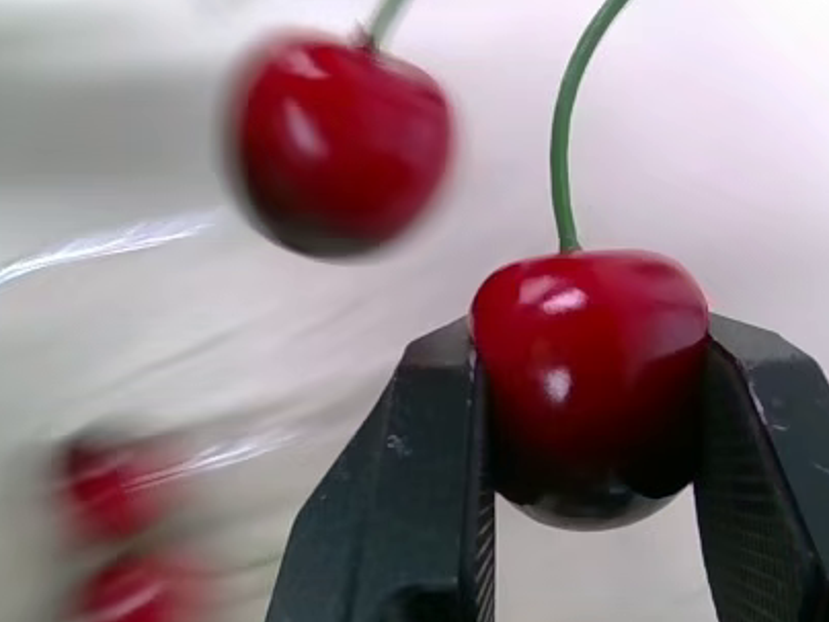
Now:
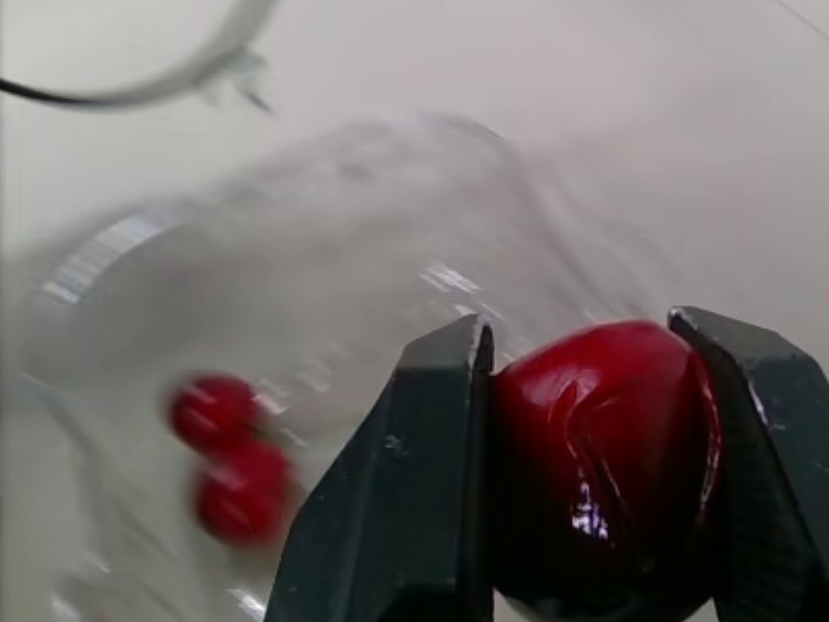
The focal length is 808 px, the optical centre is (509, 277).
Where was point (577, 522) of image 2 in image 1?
moved
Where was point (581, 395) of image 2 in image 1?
moved
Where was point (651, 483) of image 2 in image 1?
on the gripper
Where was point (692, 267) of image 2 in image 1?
hidden
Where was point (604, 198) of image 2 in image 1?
hidden
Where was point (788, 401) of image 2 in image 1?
on the gripper
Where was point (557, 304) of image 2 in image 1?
hidden
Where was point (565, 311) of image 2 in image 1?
hidden
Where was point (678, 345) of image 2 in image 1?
on the gripper
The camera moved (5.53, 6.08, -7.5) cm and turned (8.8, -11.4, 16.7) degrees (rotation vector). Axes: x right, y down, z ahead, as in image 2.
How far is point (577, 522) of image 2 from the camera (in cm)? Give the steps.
In image 1: it moved, so can't triangulate
Depth ≈ 7.3 cm
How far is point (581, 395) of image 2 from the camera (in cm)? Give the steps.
In image 1: it moved, so can't triangulate
Depth ≈ 7.6 cm
